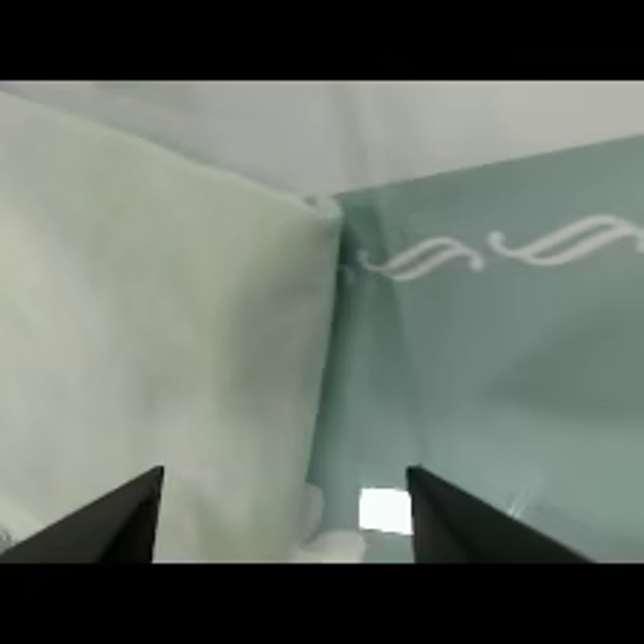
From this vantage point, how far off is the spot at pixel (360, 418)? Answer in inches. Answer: 7.5 in.
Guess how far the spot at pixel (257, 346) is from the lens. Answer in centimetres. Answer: 20.2 cm.
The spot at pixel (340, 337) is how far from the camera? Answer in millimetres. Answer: 186 mm.
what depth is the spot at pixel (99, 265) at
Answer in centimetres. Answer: 23.9 cm.
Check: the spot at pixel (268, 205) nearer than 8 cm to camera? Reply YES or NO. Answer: NO.
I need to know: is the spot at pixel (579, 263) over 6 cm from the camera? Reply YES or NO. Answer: YES.
